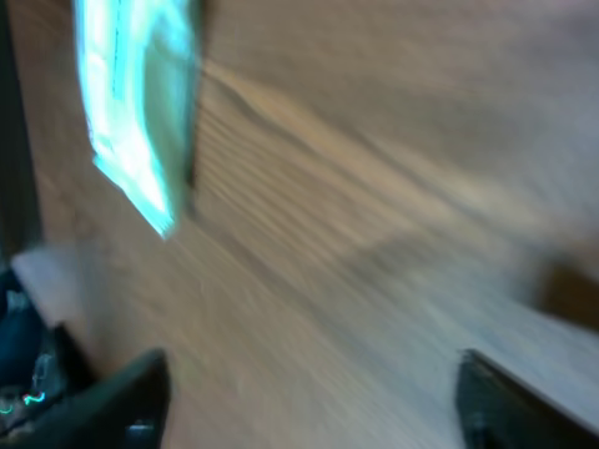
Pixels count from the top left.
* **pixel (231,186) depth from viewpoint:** 184 millimeters
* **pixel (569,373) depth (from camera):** 102 millimeters
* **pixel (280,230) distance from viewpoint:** 168 millimeters
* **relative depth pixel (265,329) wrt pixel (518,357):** 84 millimeters
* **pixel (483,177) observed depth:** 105 millimeters
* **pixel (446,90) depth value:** 107 millimeters
